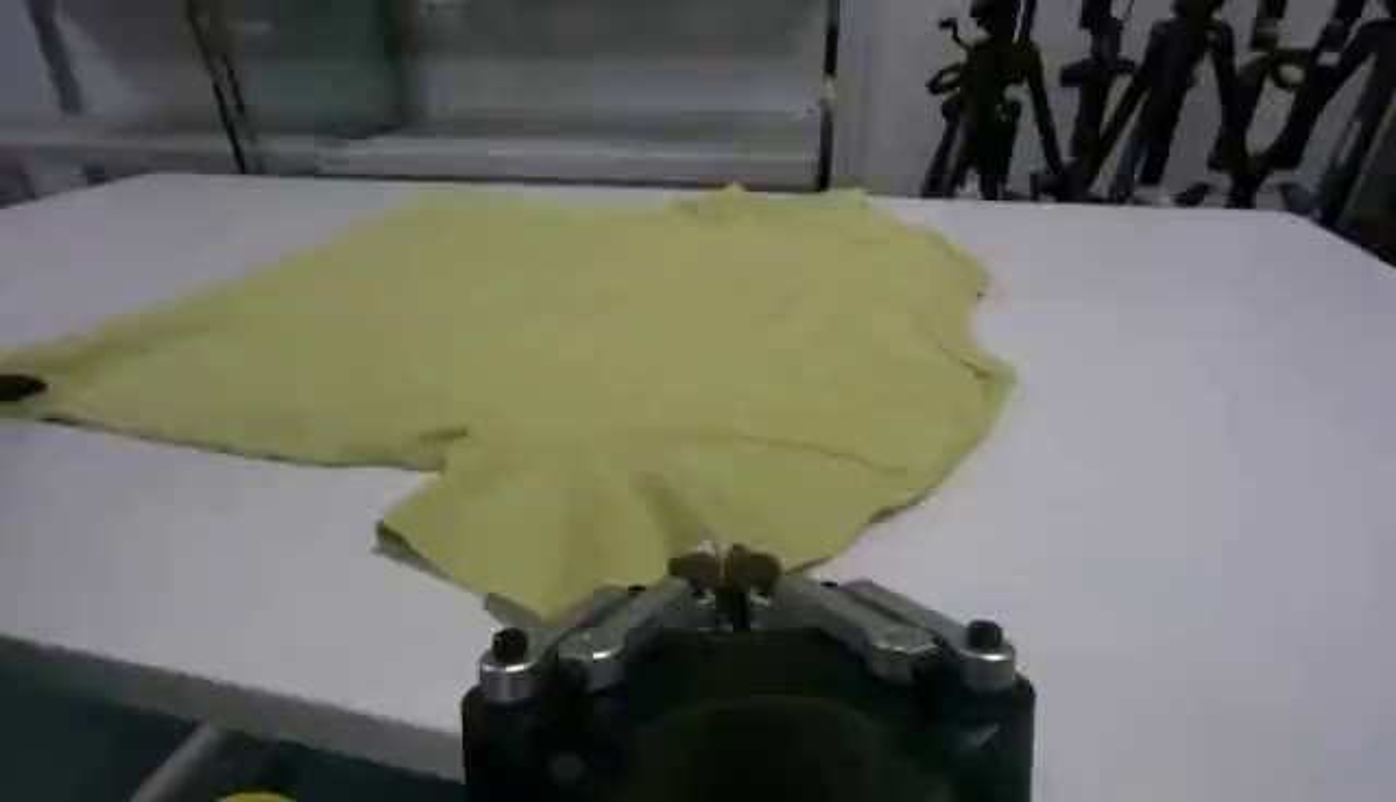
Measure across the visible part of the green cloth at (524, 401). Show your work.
Physical span ≈ 49.1 cm
Edges: (22, 401), (1000, 401)
Apparent span = 1000 - 22 = 978 px
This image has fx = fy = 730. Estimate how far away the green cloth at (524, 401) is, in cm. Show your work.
Depth = focal length · physical span / apparent span = 730 · 49.1 / 978 = 36.6 cm
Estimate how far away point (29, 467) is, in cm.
32.0
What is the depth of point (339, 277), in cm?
52.2
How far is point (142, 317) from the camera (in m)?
0.462
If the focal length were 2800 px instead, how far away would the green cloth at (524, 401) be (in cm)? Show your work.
Depth = focal length · physical span / apparent span = 2800 · 49.1 / 978 = 140.6 cm
